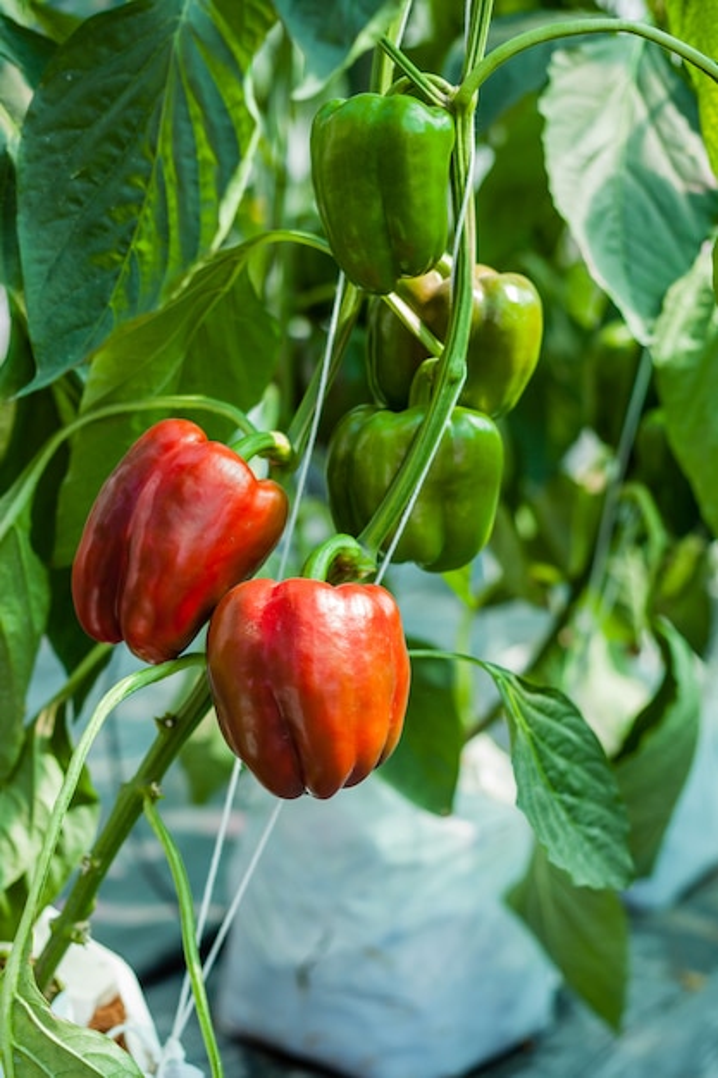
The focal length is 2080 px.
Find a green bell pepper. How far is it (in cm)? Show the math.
Location: (383, 185)
Opposite edges: (376, 93), (389, 291)
Size in the image = sqrt((389 - 376)**2 + (291 - 93)**2) = 198 px
True size ~ 8.3 cm
Distance = focal length * true size / size in the image = 2080 * 8.3 / 198 = 87.2 cm
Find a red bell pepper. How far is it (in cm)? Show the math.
Location: (171, 539)
Opposite edges: (105, 641), (231, 450)
Size in the image = sqrt((231 - 105)**2 + (641 - 450)**2) = 229 px
True size ~ 9.6 cm
Distance = focal length * true size / size in the image = 2080 * 9.6 / 229 = 87.2 cm
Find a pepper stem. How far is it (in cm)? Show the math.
Location: (340, 562)
Opposite edges: (305, 563), (372, 558)
Size in the image = sqrt((372 - 305)**2 + (563 - 558)**2) = 67 px
True size ~ 2.9 cm
Distance = focal length * true size / size in the image = 2080 * 2.9 / 67 = 90.0 cm
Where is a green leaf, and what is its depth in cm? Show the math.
Location: (162, 365)
Opposite edges: (55, 558), (252, 245)
Size in the image = sqrt((252 - 55)**2 + (558 - 245)**2) = 370 px
True size ~ 18.7 cm
Distance = focal length * true size / size in the image = 2080 * 18.7 / 370 = 105.1 cm
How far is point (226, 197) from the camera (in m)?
0.999
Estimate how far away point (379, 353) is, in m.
0.987
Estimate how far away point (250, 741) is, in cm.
83.9
